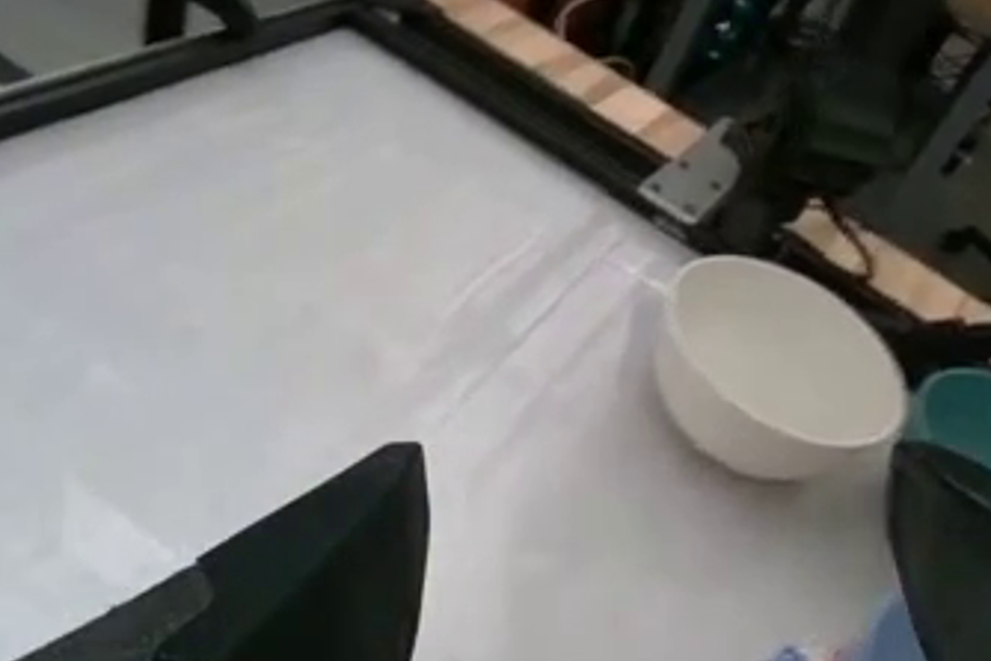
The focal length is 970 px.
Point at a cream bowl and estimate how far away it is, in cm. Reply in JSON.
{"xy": [778, 363], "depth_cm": 61.8}
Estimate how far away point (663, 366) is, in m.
0.556
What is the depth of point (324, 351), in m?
0.536
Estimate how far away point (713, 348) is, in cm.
61.5
